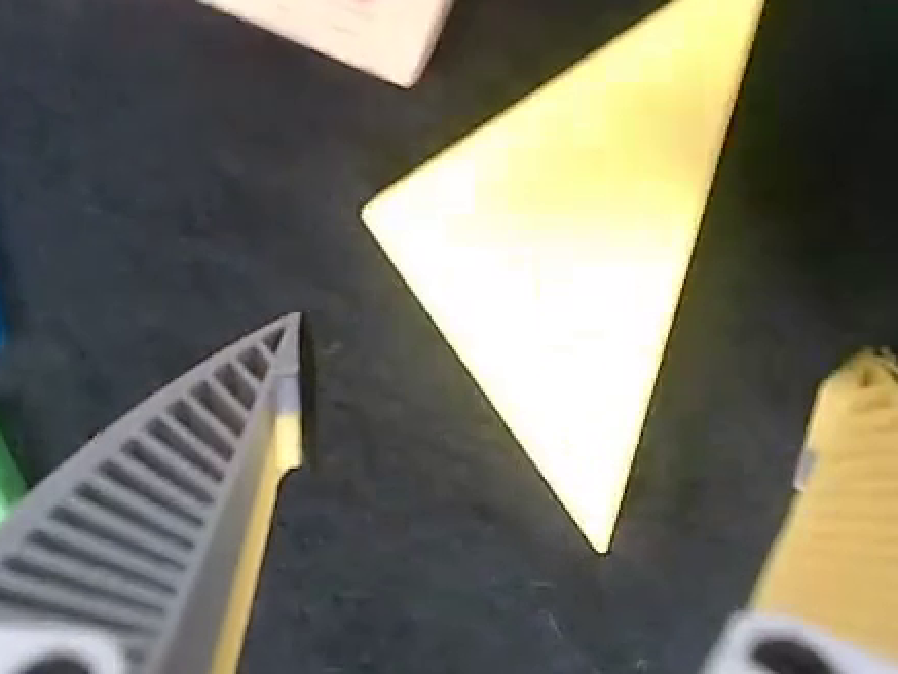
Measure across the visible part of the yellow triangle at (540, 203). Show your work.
Actual size ≈ 4.5 cm
Opposite edges: (417, 168), (694, 247)
Size in pixels = √((694 - 417)² + (247 - 168)²) = 288 px
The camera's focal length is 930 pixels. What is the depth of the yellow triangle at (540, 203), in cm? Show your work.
Distance from the camera = focal length × actual size / size in pixels = 930 × 4.5 / 288 = 14.5 cm
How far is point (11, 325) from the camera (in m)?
0.195
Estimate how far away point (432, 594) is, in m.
0.185
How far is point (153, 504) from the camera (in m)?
0.094
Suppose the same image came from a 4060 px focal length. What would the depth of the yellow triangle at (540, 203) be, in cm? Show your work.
Distance from the camera = focal length × actual size / size in pixels = 4060 × 4.5 / 288 = 63.4 cm
